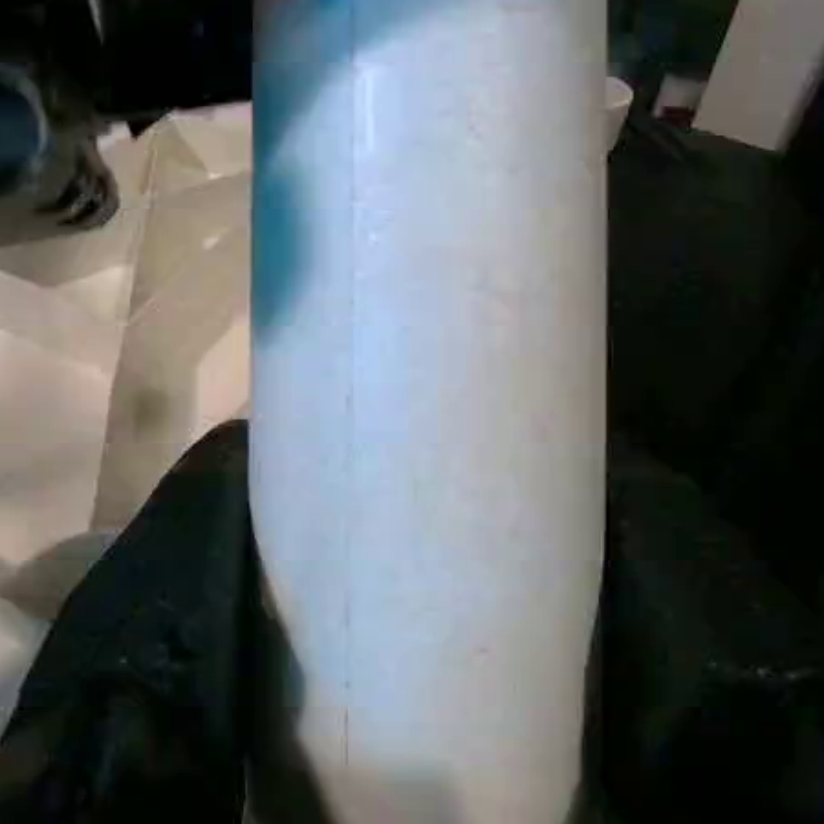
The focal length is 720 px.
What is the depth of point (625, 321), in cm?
38.2
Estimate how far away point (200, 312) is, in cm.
31.9
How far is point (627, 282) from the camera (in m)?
0.41
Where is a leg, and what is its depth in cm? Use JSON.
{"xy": [423, 385], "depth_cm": 7.2}
